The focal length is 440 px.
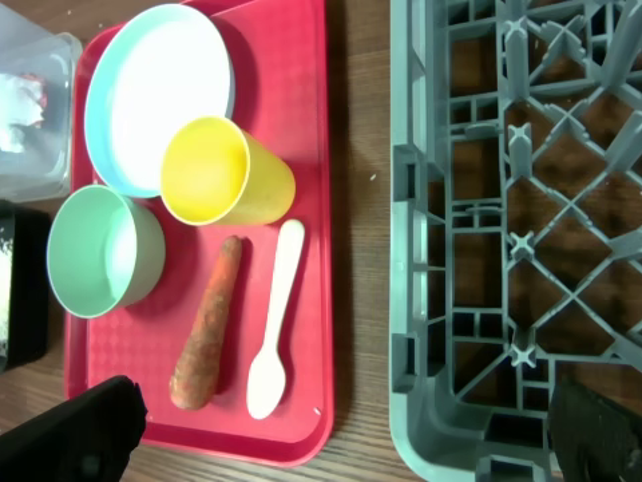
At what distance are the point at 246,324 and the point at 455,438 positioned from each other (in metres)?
0.20

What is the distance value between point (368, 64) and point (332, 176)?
0.299ft

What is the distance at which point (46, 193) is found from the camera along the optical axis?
0.49 meters

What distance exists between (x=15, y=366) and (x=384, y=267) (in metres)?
0.41

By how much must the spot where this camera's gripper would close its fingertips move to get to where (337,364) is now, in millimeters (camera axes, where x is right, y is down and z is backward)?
(8, 60, -236)

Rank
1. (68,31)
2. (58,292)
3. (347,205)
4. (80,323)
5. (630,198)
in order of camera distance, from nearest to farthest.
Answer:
(630,198), (347,205), (58,292), (80,323), (68,31)

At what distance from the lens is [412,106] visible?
231 mm

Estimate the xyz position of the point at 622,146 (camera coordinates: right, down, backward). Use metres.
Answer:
(0.153, -0.048, -0.210)

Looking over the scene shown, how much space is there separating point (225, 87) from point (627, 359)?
1.171 ft

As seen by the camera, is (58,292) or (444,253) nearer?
(444,253)

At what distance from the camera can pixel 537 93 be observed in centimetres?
27.1

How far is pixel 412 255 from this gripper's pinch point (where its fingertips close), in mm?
137

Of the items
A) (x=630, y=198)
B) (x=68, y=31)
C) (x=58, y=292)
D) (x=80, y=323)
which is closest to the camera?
(x=630, y=198)

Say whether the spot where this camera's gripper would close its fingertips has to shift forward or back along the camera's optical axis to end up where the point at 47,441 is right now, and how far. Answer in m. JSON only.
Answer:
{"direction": "back", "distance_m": 0.026}

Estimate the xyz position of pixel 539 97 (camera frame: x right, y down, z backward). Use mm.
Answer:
(142, -94, -273)

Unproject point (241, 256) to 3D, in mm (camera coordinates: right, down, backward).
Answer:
(-67, 13, -374)

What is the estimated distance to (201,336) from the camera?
13.86 inches

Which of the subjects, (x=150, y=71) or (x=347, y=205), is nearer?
(x=347, y=205)

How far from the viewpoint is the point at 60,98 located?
0.49m

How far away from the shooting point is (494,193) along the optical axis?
0.945ft

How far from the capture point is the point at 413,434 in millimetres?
214

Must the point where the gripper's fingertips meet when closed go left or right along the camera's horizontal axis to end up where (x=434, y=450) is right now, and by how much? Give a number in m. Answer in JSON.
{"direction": "right", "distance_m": 0.052}

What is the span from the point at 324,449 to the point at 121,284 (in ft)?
0.83

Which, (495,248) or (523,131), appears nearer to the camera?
(523,131)

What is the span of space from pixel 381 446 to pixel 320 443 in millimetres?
45

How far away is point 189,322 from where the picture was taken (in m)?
0.40

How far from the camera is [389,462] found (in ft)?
1.01
